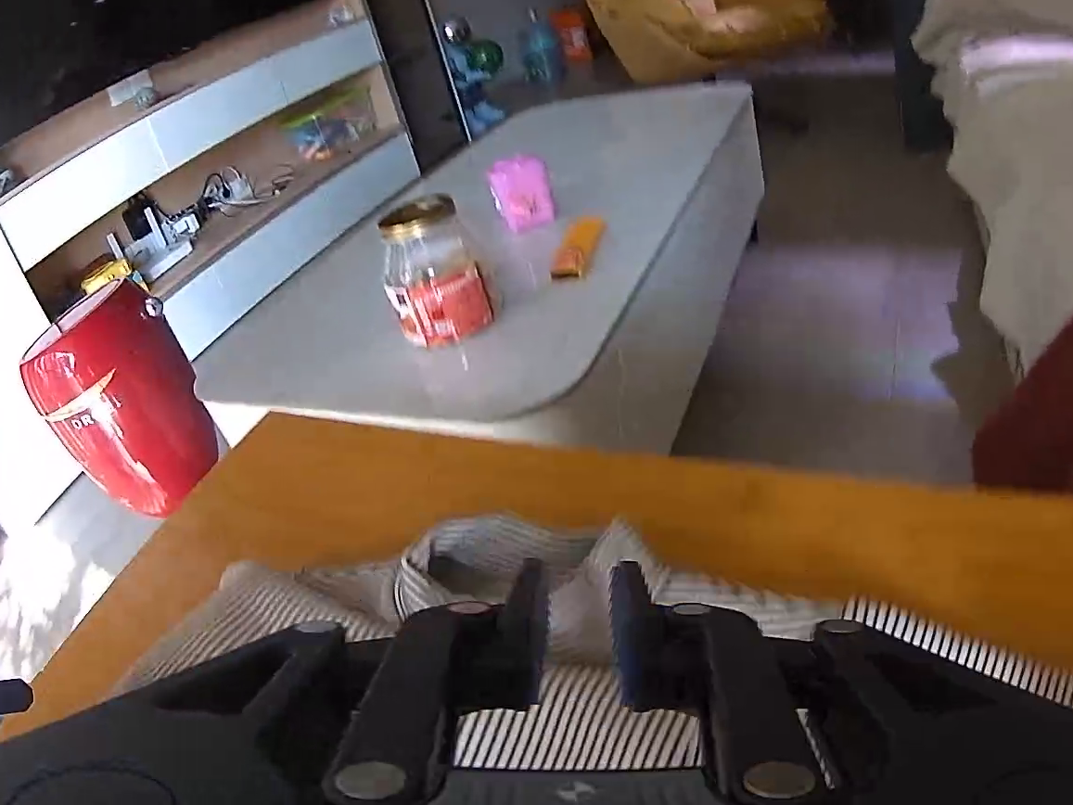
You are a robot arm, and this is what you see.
The estimated width of the pink box is 77 mm.
Of the red label and the pink box, the camera is closer to the red label.
A grasp on the red label requires a jaw opening of about 69 mm.
Measured along its longest side, the red label is about 98 mm.
